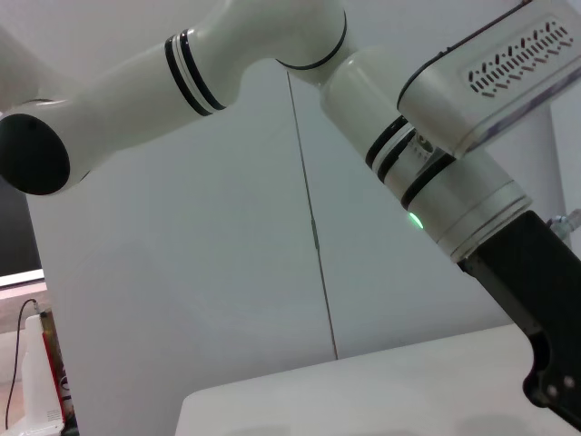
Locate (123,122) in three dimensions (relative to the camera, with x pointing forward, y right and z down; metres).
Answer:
(0.395, -0.124, -0.069)

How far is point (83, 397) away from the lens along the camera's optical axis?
0.75m

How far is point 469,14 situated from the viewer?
2.469ft

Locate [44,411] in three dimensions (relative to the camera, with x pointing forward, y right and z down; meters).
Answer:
(2.120, -0.964, 0.732)

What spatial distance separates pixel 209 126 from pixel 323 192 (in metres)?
0.18

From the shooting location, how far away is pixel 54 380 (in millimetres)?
2111

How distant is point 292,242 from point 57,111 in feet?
1.34

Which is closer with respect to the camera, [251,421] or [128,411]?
[251,421]

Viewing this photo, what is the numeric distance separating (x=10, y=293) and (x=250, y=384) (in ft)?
15.50

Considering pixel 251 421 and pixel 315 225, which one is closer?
pixel 251 421

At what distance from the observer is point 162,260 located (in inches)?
29.04

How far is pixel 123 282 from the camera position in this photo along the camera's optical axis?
2.419ft

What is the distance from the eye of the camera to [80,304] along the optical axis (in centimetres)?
73.7

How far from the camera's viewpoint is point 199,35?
37.3 centimetres

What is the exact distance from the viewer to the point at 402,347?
0.72 metres

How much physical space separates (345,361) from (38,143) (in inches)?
18.32

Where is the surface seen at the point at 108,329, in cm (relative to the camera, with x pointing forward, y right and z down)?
(74.2, -25.2, 14.7)

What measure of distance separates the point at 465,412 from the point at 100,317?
47.5 cm

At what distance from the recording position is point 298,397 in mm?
627

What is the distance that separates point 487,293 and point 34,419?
1.97m
